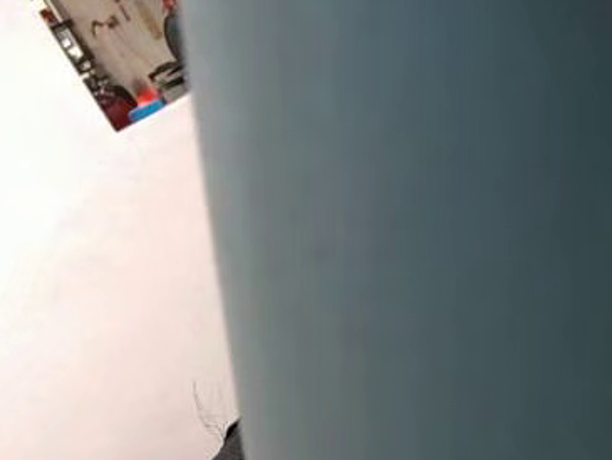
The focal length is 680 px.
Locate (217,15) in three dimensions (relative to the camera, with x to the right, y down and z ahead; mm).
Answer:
(-7, -16, 55)

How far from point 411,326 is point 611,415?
0.055ft

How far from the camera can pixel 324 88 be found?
52mm

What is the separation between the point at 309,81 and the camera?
52mm

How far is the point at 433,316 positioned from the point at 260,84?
0.022 metres

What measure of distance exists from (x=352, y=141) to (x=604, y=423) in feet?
0.095

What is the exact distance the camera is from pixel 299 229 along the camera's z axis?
0.055 m

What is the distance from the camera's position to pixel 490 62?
47 mm

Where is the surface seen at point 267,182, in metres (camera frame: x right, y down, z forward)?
(-0.003, -0.004, 0.055)

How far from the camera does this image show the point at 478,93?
47 mm

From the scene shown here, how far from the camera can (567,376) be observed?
0.049 metres

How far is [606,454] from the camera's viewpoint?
0.163 ft

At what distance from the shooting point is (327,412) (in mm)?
57

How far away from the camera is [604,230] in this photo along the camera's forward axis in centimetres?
4.6

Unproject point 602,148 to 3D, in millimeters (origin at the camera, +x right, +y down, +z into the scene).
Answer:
(21, -6, 45)

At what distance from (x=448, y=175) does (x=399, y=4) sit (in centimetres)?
1.2
